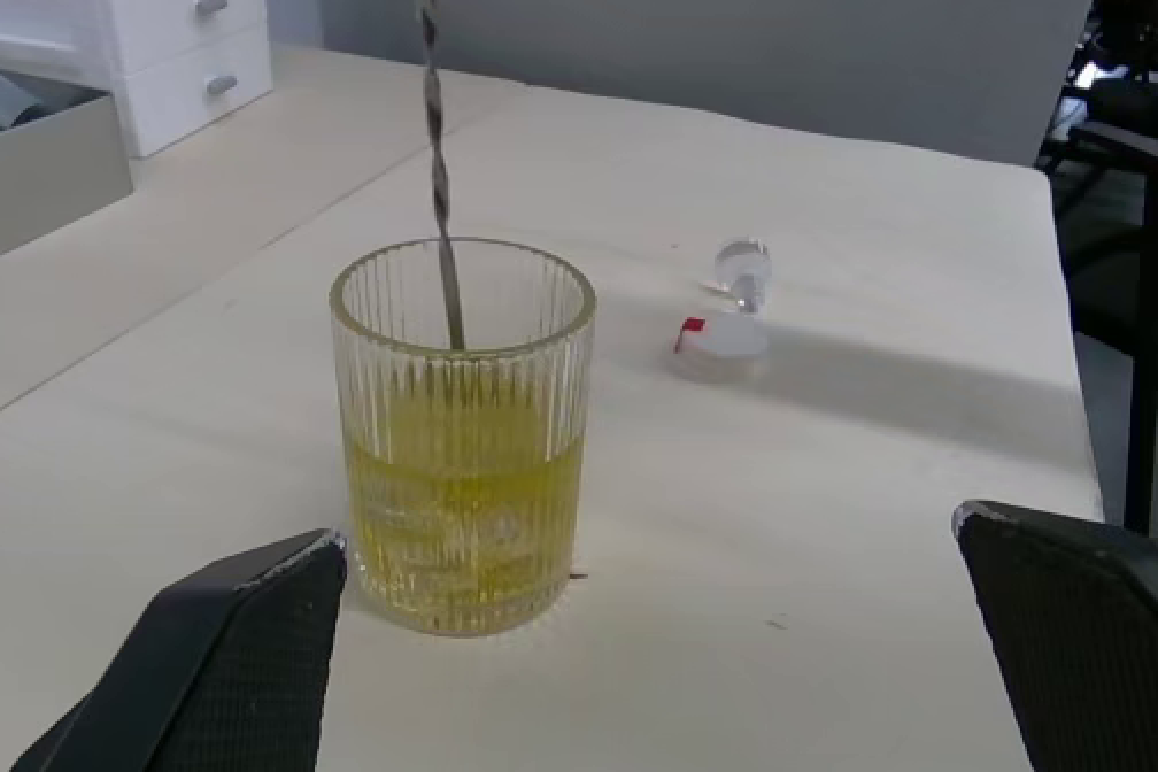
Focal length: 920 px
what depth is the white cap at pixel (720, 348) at Its depth is about 0.393 m.
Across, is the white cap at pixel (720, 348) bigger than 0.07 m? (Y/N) N
